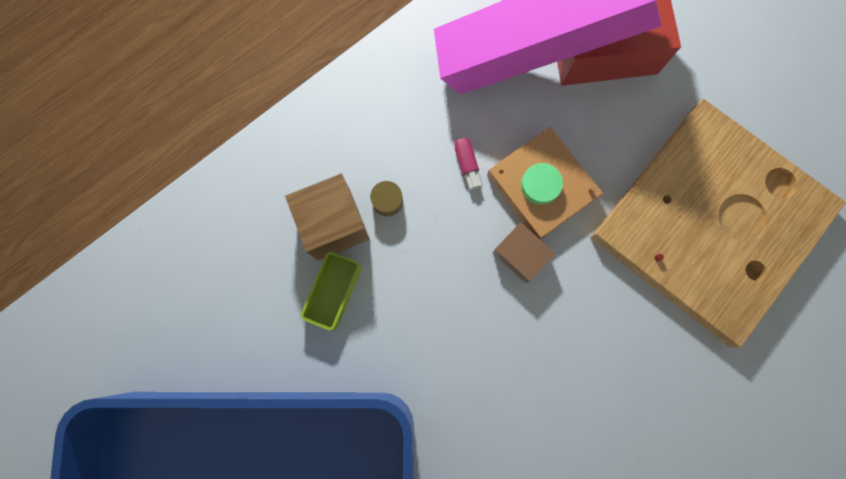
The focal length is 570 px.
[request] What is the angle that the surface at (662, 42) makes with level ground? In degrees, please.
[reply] 0°.
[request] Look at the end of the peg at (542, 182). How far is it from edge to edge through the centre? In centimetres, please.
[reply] 4 cm.
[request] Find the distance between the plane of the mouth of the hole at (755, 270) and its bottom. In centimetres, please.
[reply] 2 cm.
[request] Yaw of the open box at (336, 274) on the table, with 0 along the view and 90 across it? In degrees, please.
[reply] 24°.
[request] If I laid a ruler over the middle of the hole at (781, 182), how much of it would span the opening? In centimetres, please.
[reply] 3 cm.
